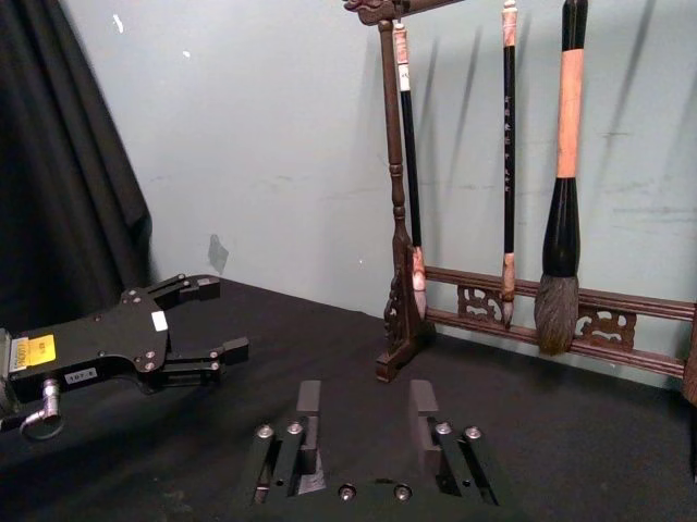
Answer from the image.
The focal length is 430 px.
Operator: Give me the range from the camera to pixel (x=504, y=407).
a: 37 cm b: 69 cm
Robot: a: 37 cm
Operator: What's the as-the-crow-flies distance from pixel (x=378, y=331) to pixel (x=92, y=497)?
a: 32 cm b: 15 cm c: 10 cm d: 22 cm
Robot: a: 32 cm
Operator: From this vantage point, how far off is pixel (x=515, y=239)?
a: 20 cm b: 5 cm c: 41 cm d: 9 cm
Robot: c: 41 cm
